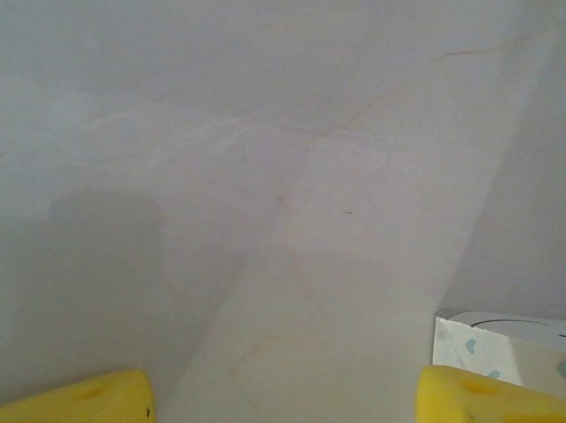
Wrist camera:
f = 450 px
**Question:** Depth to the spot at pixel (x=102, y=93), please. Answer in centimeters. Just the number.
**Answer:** 9.0

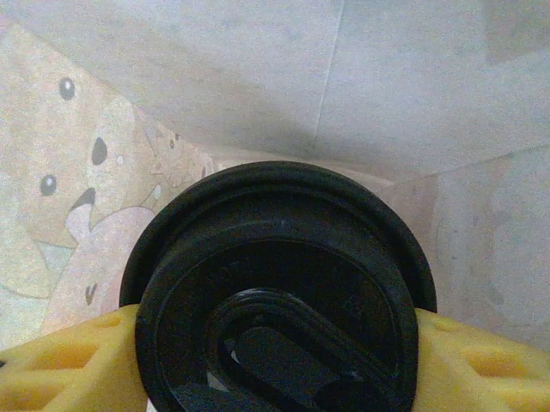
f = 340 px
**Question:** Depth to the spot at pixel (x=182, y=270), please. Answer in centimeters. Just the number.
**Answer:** 7.0

